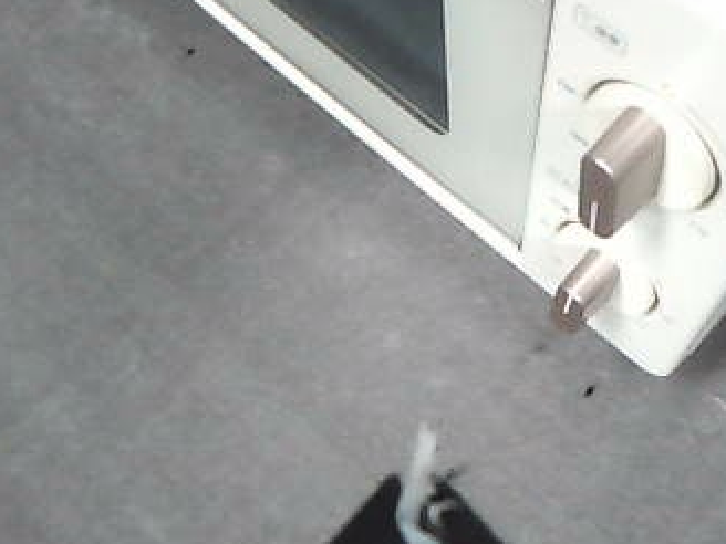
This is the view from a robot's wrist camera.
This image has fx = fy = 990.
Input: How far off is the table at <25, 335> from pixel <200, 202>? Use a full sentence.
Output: The vector from pixel <200, 202> to the table at <25, 335> has a length of 8.3 cm.
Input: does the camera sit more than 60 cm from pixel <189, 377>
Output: Nope
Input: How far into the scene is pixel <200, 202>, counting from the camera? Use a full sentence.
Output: Pixel <200, 202> sits 39.9 cm from the camera.
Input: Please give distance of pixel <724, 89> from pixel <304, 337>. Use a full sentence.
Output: Taking depth into account, pixel <724, 89> and pixel <304, 337> are 21.6 cm apart.
